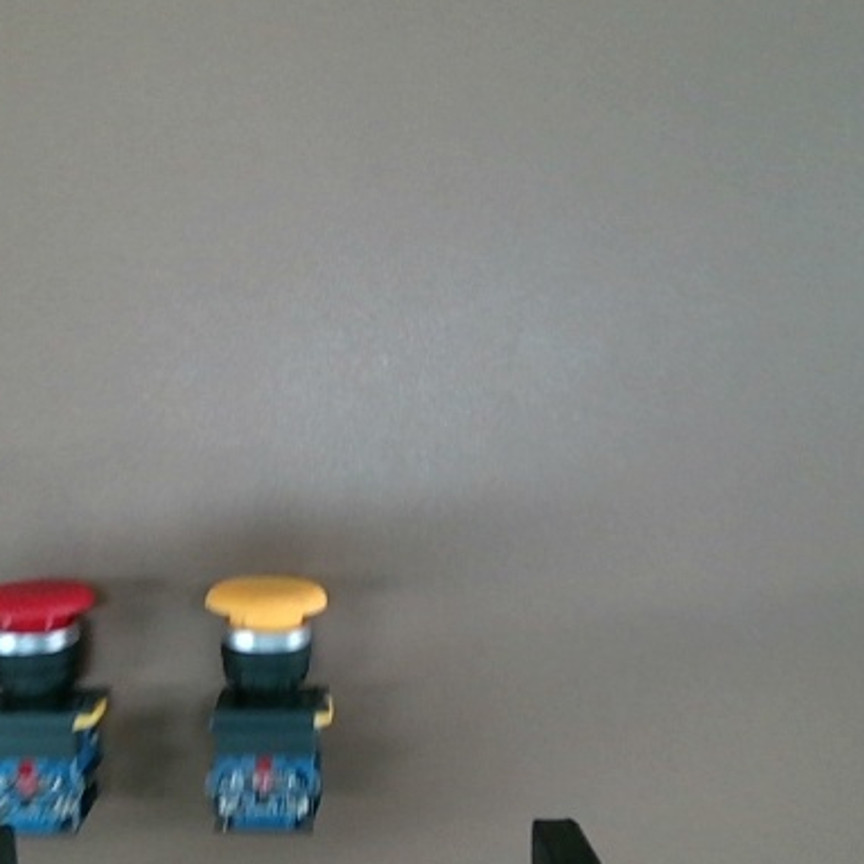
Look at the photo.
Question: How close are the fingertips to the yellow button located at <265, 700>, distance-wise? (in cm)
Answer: 12.3

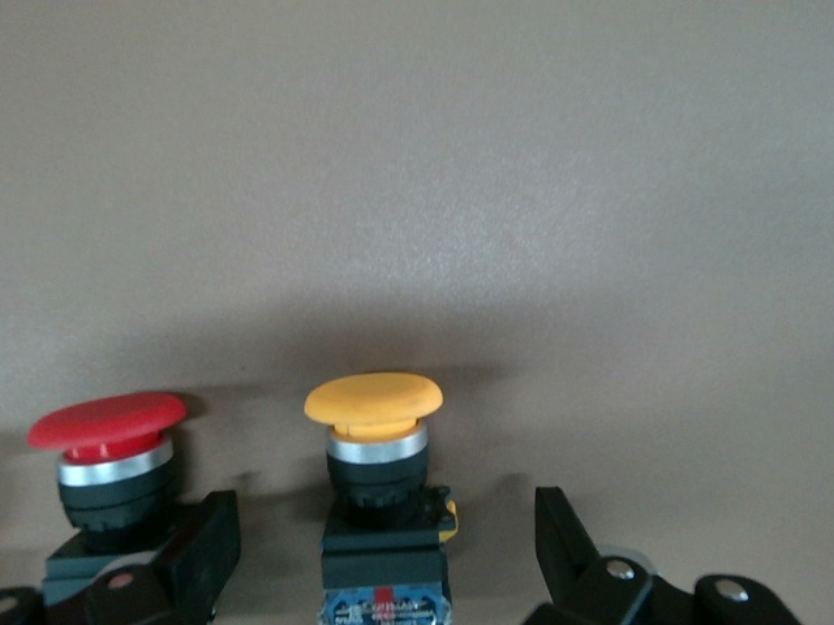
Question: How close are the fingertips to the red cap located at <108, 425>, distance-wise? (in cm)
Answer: 8.5

